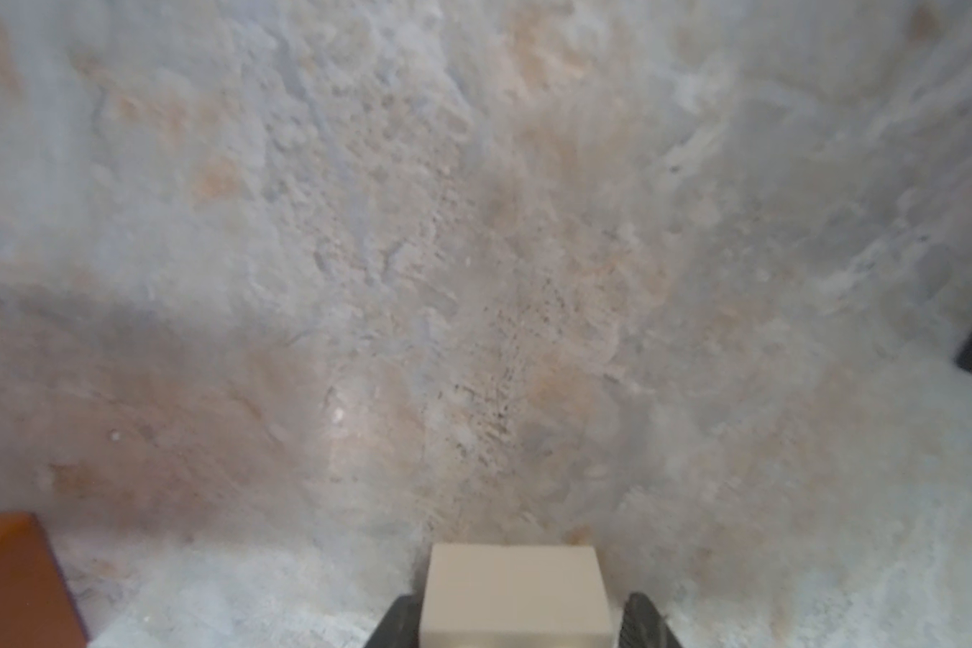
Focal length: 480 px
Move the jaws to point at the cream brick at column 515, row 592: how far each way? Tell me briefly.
Just 0.001 metres to the left and 0.013 metres up.
